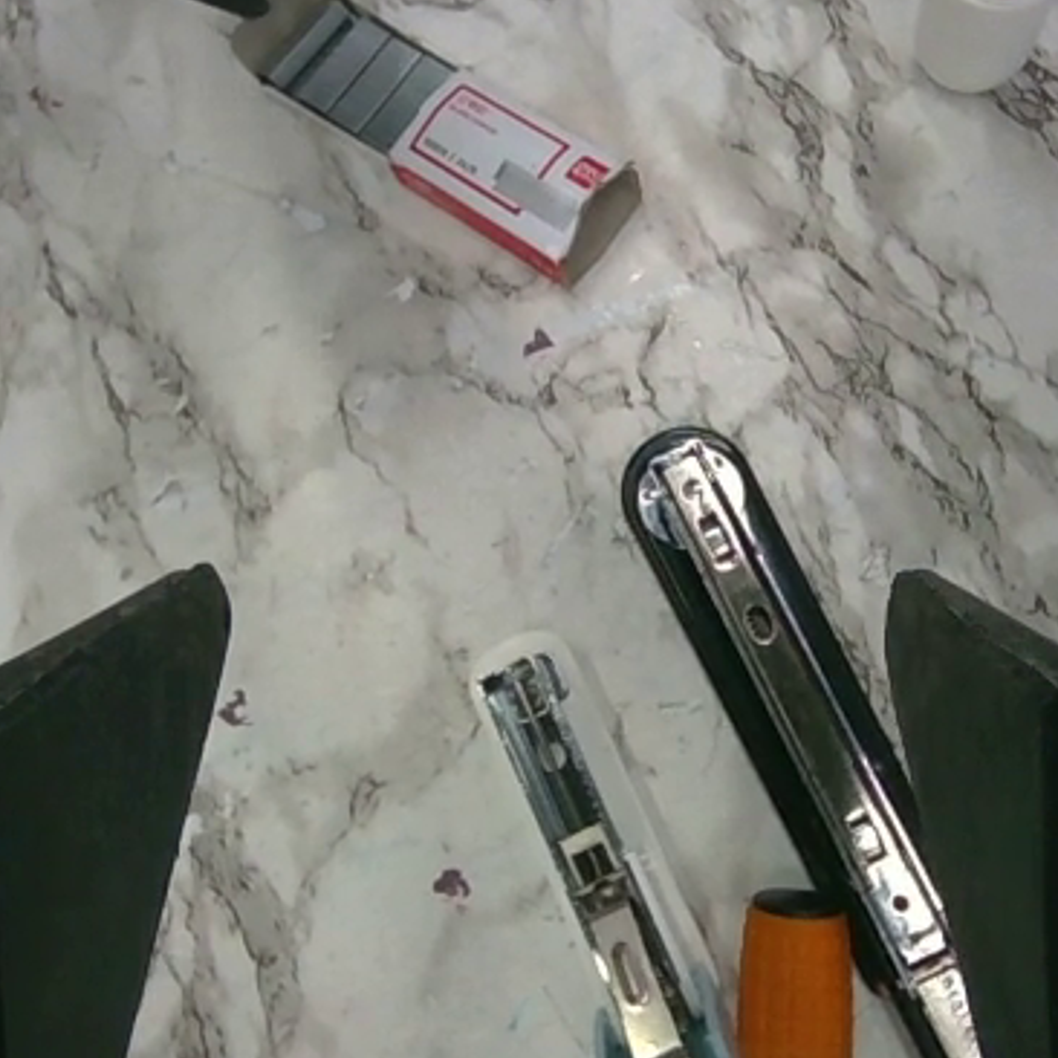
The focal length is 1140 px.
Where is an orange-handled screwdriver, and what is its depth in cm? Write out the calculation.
Location: (793, 972)
Edges: (738, 1014), (851, 1014)
Size in the image = 851 - 738 = 113 px
Actual size ≈ 2.6 cm
Depth = focal length × actual size / size in the image = 1140 × 2.6 / 113 = 26.2 cm
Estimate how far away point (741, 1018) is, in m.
0.264
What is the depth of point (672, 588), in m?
0.307
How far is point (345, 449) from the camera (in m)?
0.337
